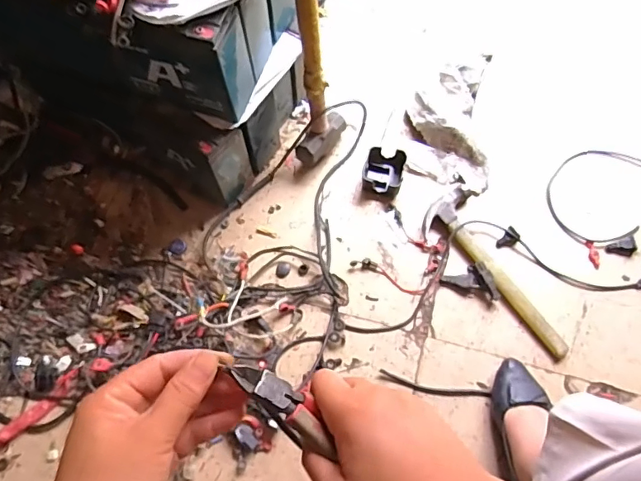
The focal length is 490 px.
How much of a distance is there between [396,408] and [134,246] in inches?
26.77

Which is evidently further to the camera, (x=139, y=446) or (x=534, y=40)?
(x=534, y=40)

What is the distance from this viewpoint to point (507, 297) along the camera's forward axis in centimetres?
80.8

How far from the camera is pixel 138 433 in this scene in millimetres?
270

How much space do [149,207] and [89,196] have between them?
0.372 feet

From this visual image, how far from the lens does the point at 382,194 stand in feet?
2.96

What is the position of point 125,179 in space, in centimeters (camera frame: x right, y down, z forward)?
(-36.7, -11.4, 92.3)

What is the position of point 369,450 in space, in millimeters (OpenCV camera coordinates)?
(28, 122, 285)

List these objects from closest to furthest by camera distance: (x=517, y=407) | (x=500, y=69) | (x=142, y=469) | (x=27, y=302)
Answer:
(x=142, y=469)
(x=517, y=407)
(x=27, y=302)
(x=500, y=69)

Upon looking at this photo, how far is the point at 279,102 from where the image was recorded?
3.116 feet

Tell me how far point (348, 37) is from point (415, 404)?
918mm

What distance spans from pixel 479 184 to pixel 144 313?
63.1 cm

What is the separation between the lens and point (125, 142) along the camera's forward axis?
0.93 meters

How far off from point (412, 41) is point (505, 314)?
0.61m

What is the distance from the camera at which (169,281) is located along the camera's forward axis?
0.84 m

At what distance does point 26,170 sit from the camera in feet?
3.04

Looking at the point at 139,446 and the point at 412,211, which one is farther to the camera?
the point at 412,211

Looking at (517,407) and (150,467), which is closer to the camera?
(150,467)

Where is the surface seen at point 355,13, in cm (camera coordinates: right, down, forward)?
(7.8, -50.4, 109.2)

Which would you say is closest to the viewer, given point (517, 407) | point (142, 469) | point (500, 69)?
point (142, 469)

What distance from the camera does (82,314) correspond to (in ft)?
2.66

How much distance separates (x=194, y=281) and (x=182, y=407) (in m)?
0.57

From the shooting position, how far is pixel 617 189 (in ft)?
2.95
